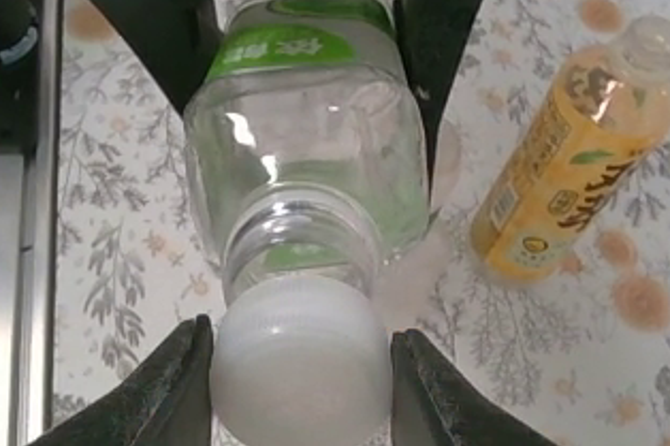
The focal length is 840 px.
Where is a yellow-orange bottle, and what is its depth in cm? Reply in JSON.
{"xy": [581, 148], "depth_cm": 41.8}
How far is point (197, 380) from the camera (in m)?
0.124
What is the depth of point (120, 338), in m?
0.504
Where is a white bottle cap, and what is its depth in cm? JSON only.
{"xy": [304, 365], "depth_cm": 13.8}
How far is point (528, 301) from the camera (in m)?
0.549
